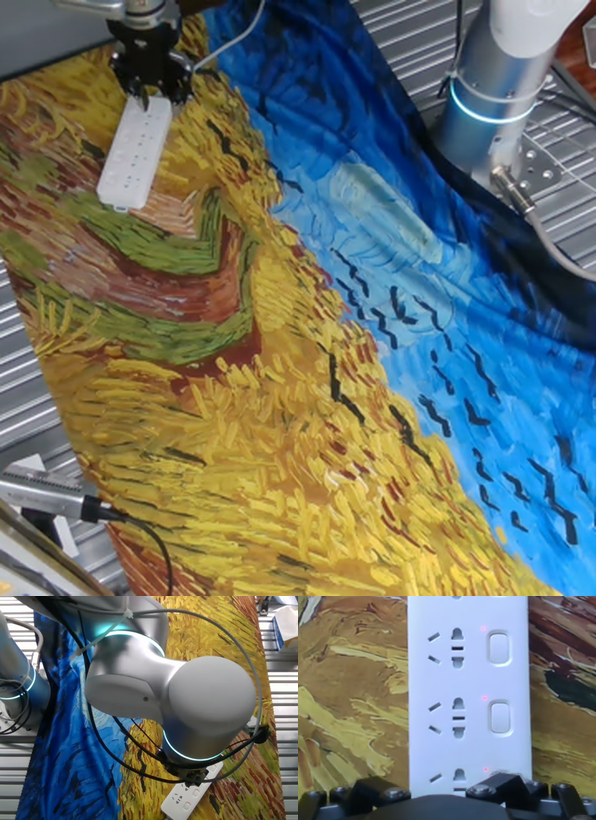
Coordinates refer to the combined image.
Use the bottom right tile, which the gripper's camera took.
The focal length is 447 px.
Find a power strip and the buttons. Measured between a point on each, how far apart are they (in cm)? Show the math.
Power strip: at (467, 659), depth ≈ 27.0 cm
Buttons: at (498, 651), depth ≈ 27.1 cm
Gap across the image ≈ 1.9 cm
Depth gap = 27.1 − 27.0 = 0.1 cm
Total distance = √(gap across the image² + depth gap²) = √(1.9² + 0.1²) = 1.9 cm
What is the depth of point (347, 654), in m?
0.297
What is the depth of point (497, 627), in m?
0.271
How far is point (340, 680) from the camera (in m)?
0.296
